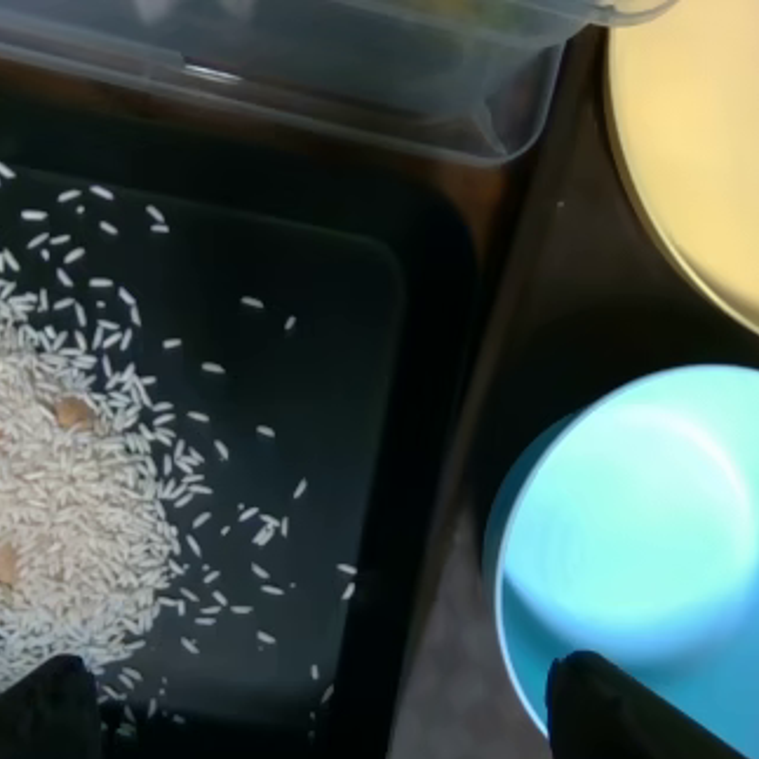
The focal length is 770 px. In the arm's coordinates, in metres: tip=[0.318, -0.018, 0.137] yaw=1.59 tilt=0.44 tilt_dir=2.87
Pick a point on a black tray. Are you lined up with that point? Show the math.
Black tray: at (309, 236)
Going straight down, the gripper lands at: (253, 516)
Error right in the image: about 0.017 m
Error up in the image: about 0.088 m
Image right, in the arm's axes = (cos(yaw), sin(yaw)) = (cos(1.59), sin(1.59)) = (-0.019, 1.000)
Image up, in the arm's axes = (-sin(yaw), cos(yaw)) = (-1.000, -0.019)
Move = error right * image right + error up * image up = 0.017 * (-0.019, 1.000) + 0.088 * (-1.000, -0.019) = (-0.088, 0.015) m
Goal = tip + move = (0.318, -0.018) + (-0.088, 0.015) = (0.230, -0.003) m
Length of the move = sqrt((-0.088)^2 + 0.015^2) = 0.089 m
Lined up (within 0.02 m)? 0.089 >= 0.02, so no
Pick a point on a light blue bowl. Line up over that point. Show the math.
Light blue bowl: at (696, 555)
Going straight down, the gripper lands at: (253, 516)
Error right in the image: about 0.148 m
Error up in the image: about -0.014 m
Image right, in the arm's axes = (cos(yaw), sin(yaw)) = (cos(1.59), sin(1.59)) = (-0.019, 1.000)
Image up, in the arm's axes = (-sin(yaw), cos(yaw)) = (-1.000, -0.019)
Move = error right * image right + error up * image up = 0.148 * (-0.019, 1.000) + (-0.014) * (-1.000, -0.019) = (0.011, 0.148) m
Goal = tip + move = (0.318, -0.018) + (0.011, 0.148) = (0.329, 0.130) m
Length of the move = sqrt(0.011^2 + 0.148^2) = 0.148 m
Lined up before the move (within 0.02 m)? 0.148 >= 0.02, so no
